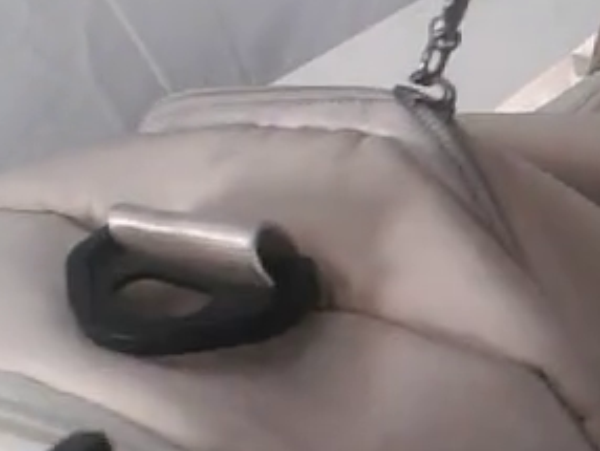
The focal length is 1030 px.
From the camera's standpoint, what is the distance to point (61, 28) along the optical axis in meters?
0.586

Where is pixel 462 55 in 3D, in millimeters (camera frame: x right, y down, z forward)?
(91, -95, 573)

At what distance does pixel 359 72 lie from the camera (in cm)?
60.3

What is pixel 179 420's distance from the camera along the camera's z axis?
4.78 inches

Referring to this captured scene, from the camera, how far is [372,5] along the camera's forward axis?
662mm

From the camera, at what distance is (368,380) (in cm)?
12.6

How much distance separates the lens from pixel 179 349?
0.424 feet

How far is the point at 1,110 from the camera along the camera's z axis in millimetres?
598

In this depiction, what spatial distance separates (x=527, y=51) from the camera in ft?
1.817

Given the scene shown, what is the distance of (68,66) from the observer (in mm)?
600
